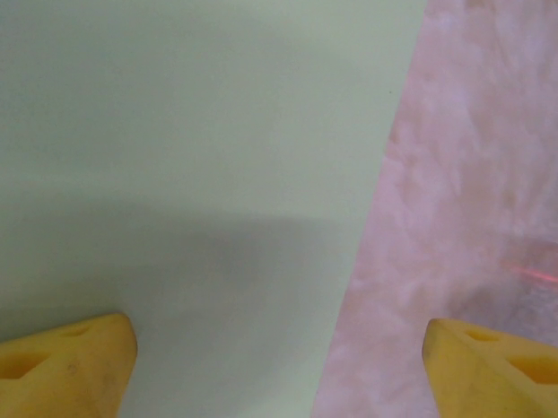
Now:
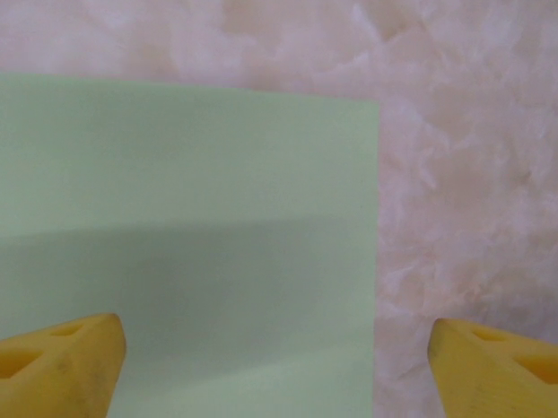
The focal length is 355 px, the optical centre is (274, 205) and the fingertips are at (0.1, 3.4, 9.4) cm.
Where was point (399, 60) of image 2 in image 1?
[469, 39]
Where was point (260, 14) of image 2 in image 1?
out of view
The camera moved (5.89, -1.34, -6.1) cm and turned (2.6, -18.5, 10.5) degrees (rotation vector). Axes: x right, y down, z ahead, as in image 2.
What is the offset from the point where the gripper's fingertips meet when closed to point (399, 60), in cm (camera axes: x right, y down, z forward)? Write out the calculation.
Same point in image 1: (469, 39)
Lens distortion: small
Without the rotation = (469, 39) rotated by (-2.6, 18.5, -10.5) degrees = (603, -34)
Parallax in x = 603 - 399 = 204 px
Pixels from centre = 603 - 274 = 329 px
Depth = (focal length * move right - pixels from centre * move ahead) / parallax = (355 * 5.89 - 329 * (-6.1)) / 204 = (2090.95 - (-2006.9)) / 204 = 4097.85 / 204 = 20.1 cm
Right of the camera ≈ 7.2 cm
Down from the camera ≈ -8.3 cm
From the fingertips = (right, down, depth) - fingertips = (7.2, -8.3, 20.1) - (0.1, 3.4, 9.4) = (7.1, -11.7, 10.7) cm
Would closing now pinch that exact spot? no
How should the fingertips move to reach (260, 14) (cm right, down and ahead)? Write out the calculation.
Same point in image 1: out of view, so can't triangulate
Depth ≈ 17.0 cm
Right of the camera ≈ -0.6 cm
Down from the camera ≈ -9.3 cm
From the fingertips = (right, down, depth) - fingertips = (-0.6, -9.3, 17.0) - (0.1, 3.4, 9.4) = (-0.7, -12.7, 7.6) cm
Would closing now pinch that exact spot? no
